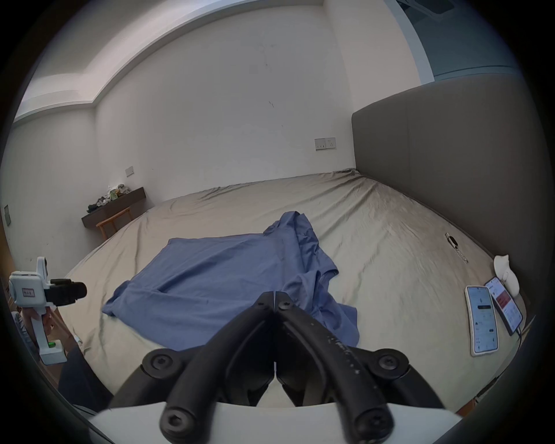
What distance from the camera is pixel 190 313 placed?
0.880 ft

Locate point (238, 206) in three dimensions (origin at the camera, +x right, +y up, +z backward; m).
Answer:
(-0.209, 0.087, -0.851)

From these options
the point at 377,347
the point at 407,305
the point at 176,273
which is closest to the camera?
the point at 377,347

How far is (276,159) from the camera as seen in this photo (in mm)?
1328

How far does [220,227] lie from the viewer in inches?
25.38

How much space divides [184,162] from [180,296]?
1466 millimetres

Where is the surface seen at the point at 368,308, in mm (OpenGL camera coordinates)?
(157, -149, -230)

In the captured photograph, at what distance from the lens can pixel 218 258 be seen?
16.88 inches

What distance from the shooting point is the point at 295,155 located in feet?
4.258

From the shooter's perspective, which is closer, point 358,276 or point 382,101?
point 358,276

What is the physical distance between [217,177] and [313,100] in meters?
1.080

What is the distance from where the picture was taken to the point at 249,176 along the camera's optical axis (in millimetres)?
1406

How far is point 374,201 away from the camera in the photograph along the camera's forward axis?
2.079 feet

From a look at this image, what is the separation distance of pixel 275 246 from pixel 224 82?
1.473 metres

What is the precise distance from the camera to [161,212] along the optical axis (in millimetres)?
1086

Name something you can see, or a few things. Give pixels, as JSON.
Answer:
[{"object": "wooden chair", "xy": [112, 221]}]

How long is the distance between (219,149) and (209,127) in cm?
23.6

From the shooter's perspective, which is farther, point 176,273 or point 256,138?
point 256,138
